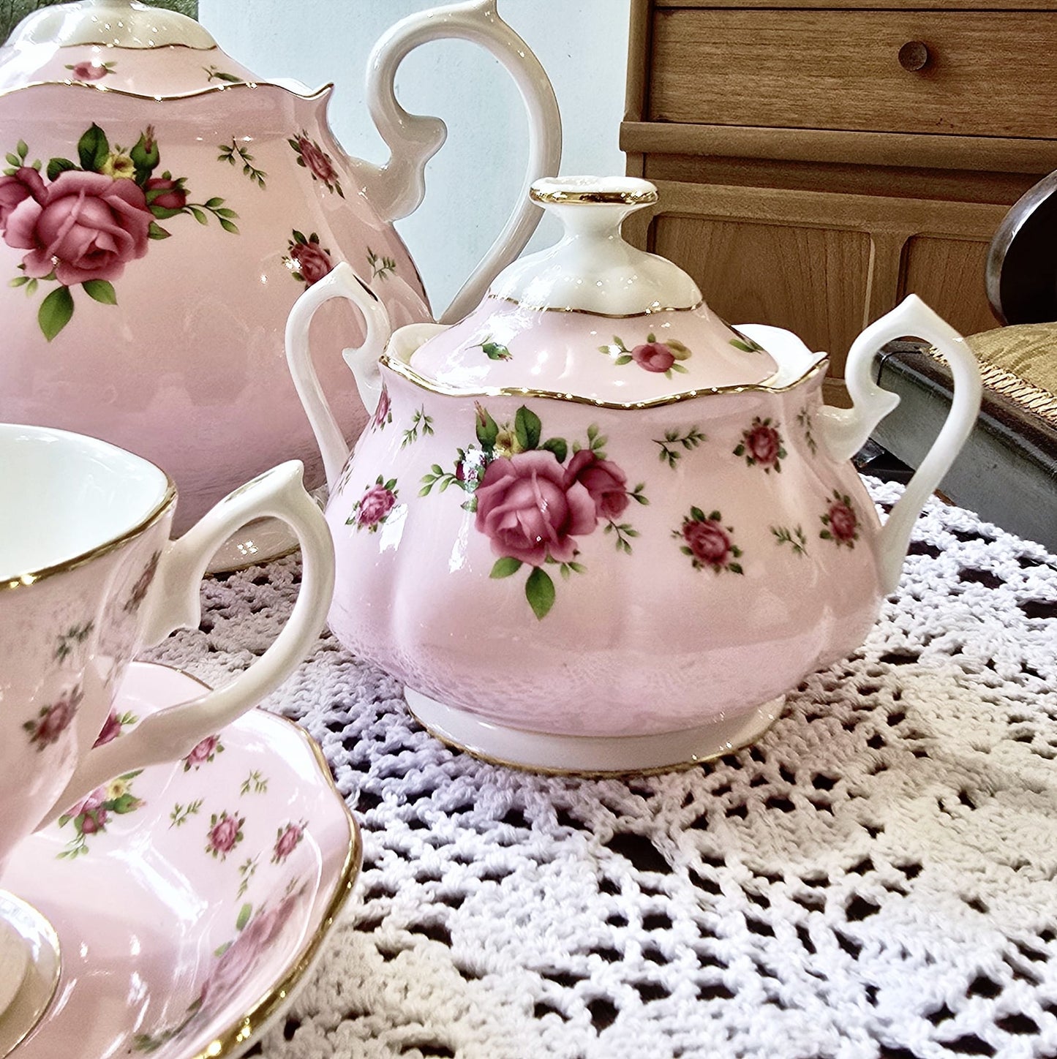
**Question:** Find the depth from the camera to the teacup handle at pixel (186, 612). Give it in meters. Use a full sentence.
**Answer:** From the viewpoint of this photo, the teacup handle at pixel (186, 612) is 0.282 meters away.

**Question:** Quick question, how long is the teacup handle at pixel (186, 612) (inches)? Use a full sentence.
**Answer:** The true length of the teacup handle at pixel (186, 612), not its pixel size, is 2.6 inches.

